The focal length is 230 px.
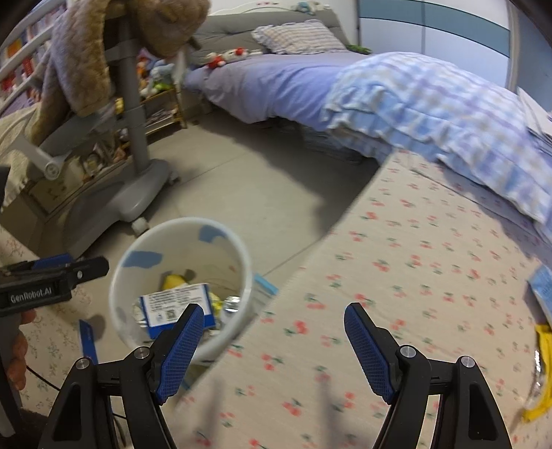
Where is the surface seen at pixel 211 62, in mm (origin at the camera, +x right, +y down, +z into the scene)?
(-352, -916, 1005)

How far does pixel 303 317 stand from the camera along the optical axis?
0.186 meters

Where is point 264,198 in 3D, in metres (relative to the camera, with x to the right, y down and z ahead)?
(-0.041, -0.092, 0.788)

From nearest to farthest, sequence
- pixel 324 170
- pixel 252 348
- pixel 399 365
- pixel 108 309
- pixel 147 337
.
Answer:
pixel 399 365 → pixel 252 348 → pixel 147 337 → pixel 108 309 → pixel 324 170

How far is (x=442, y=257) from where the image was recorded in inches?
8.18

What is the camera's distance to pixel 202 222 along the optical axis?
0.944ft

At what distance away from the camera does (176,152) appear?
3.841ft

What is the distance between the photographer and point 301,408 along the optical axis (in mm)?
131

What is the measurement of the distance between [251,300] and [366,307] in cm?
11.2

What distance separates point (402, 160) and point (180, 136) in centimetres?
138.9

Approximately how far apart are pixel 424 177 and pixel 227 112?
1.543m

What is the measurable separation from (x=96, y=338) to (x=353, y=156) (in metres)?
1.137

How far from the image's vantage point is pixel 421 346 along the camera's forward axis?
150 mm

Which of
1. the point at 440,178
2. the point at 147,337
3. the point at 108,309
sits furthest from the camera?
the point at 108,309

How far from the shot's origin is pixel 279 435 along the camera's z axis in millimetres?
116

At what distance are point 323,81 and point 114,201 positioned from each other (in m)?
0.833

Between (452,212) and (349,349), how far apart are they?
0.245 meters

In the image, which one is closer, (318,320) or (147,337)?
(318,320)

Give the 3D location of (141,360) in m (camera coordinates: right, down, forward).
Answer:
(-0.049, 0.048, 0.060)

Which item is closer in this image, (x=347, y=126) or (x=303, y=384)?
(x=303, y=384)

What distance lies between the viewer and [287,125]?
1.112 metres

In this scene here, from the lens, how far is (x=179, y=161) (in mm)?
1079

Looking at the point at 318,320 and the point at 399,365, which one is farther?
the point at 318,320
